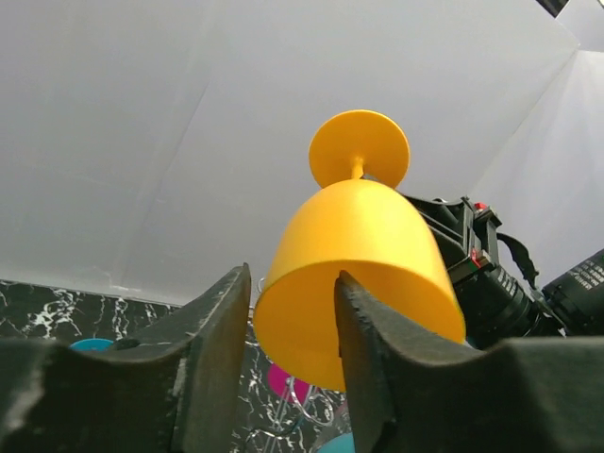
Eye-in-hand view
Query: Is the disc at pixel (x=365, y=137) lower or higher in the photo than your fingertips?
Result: higher
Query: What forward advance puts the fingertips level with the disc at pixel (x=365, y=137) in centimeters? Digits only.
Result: 13.6
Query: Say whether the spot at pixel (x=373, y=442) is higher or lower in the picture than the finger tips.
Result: lower
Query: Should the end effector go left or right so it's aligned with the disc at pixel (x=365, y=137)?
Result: right
